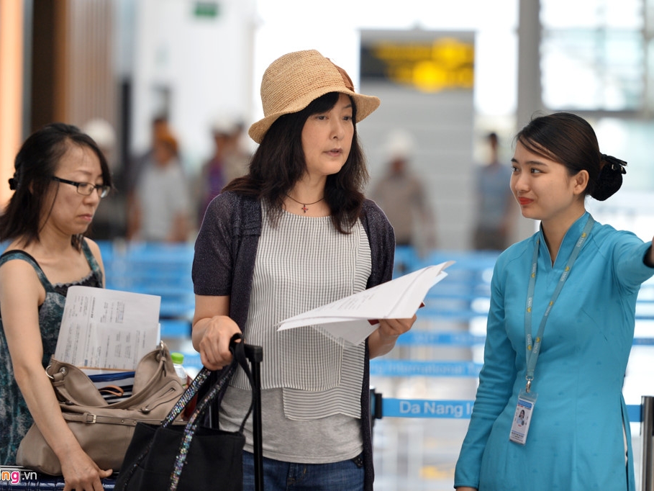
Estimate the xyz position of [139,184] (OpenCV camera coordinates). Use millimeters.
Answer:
(-2284, -742, 20820)

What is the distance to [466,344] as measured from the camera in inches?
452

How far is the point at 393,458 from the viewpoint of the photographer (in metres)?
9.86

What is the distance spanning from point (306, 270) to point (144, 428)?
603 mm

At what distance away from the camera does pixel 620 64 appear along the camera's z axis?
1997cm

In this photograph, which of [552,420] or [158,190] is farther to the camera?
[158,190]

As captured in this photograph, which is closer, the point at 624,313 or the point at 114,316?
the point at 624,313

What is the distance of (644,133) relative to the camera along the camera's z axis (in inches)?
887

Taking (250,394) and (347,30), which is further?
(347,30)

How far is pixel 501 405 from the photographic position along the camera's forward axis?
14.1 feet

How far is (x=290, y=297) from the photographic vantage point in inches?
160

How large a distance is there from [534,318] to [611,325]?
0.19m

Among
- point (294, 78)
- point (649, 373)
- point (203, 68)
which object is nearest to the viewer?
point (294, 78)

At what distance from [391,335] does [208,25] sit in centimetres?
3598

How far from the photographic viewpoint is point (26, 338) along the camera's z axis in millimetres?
4426

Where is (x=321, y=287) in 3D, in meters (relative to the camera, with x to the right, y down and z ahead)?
(-0.01, 0.10, 4.09)

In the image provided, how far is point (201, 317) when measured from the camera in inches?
162

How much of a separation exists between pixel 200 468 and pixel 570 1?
15538mm

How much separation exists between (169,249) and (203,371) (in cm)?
1590

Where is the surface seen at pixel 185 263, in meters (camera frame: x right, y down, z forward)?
(-1.42, 0.18, 17.14)

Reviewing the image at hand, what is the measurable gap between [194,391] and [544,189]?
977 millimetres

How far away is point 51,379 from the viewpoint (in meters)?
4.45

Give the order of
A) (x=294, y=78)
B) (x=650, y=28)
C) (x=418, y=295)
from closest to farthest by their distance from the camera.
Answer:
(x=418, y=295), (x=294, y=78), (x=650, y=28)
